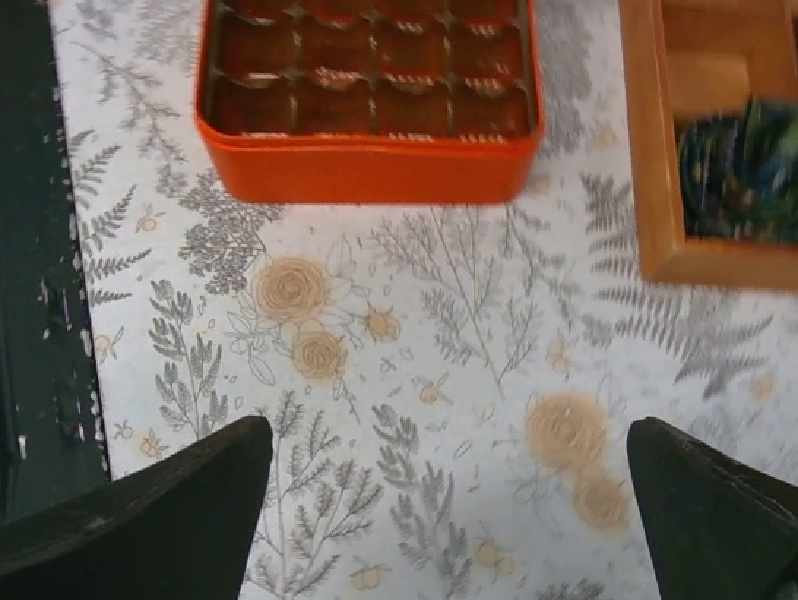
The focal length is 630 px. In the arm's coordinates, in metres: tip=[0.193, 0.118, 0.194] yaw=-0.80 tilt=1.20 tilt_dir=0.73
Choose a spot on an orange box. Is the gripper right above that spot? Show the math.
Orange box: pixel (370, 107)
Where the gripper would land: (412, 506)
Offset right in the image ≈ -0.030 m
Offset up in the image ≈ 0.213 m
Image right, in the arm's axes = (cos(yaw), sin(yaw)) = (cos(-0.80), sin(-0.80)) = (0.697, -0.717)
Image up, in the arm's axes = (-sin(yaw), cos(yaw)) = (0.717, 0.697)
Move = offset right * image right + offset up * image up = -0.030 * (0.697, -0.717) + 0.213 * (0.717, 0.697) = (0.132, 0.170) m
Target = tip + move = (0.193, 0.118) + (0.132, 0.170) = (0.325, 0.288) m
Distance to move = sqrt(0.132^2 + 0.170^2) = 0.215 m
Lined up (within 0.02 m)? 0.215 >= 0.02, so no
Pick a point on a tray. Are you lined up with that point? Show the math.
Tray: pixel (711, 51)
Where the gripper would land: (412, 506)
Offset right in the image ≈ 0.194 m
Offset up in the image ≈ 0.300 m
Image right, in the arm's axes = (cos(yaw), sin(yaw)) = (cos(-0.80), sin(-0.80)) = (0.697, -0.717)
Image up, in the arm's axes = (-sin(yaw), cos(yaw)) = (0.717, 0.697)
Move = offset right * image right + offset up * image up = 0.194 * (0.697, -0.717) + 0.300 * (0.717, 0.697) = (0.350, 0.070) m
Target = tip + move = (0.193, 0.118) + (0.350, 0.070) = (0.543, 0.188) m
Distance to move = sqrt(0.350^2 + 0.070^2) = 0.357 m
Lined up (within 0.02 m)? 0.357 >= 0.02, so no
